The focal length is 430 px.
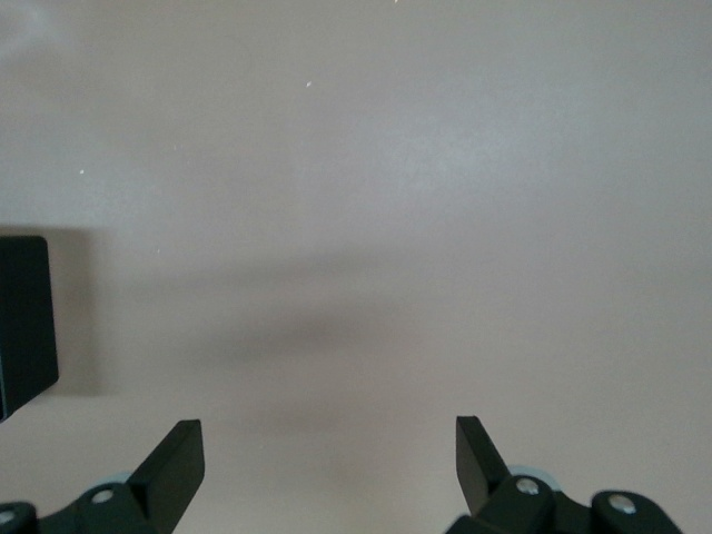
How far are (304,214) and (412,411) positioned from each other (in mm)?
320

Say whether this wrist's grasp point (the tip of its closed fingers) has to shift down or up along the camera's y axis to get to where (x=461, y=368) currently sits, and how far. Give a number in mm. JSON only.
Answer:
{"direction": "down", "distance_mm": 81}

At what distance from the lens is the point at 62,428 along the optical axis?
2.183 ft

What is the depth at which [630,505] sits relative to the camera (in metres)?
0.093

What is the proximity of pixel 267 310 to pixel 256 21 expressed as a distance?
38.4cm

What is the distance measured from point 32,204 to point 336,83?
465mm

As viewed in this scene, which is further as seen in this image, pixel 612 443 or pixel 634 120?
pixel 612 443

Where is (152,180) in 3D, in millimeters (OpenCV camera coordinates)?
(-285, -122, 593)

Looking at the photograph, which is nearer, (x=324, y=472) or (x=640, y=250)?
(x=640, y=250)

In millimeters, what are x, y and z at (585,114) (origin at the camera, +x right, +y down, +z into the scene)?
(288, -196, 542)

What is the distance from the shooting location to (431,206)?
0.573m

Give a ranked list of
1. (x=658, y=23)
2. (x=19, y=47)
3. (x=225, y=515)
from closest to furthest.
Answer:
(x=658, y=23), (x=19, y=47), (x=225, y=515)

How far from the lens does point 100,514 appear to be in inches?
3.81

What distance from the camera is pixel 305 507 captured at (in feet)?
2.163

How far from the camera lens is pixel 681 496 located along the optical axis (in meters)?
0.614

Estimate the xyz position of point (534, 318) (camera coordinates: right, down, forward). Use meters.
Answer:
(0.240, 0.068, 0.588)

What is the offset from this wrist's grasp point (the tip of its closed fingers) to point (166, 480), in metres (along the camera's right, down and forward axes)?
(-0.044, 0.000, -0.043)

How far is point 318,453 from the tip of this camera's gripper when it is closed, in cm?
52.8

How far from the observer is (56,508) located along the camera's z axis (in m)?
0.690

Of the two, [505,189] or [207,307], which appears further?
[207,307]

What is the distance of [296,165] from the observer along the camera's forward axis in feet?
1.891

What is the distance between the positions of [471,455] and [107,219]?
630 mm

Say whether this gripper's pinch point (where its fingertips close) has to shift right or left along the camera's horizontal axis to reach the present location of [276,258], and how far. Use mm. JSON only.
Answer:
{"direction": "left", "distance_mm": 104}

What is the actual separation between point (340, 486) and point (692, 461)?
1.655ft

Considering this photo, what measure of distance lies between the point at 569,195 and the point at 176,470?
56.4 cm

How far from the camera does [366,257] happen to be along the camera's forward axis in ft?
1.937

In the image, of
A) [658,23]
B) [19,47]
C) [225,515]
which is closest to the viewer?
[658,23]
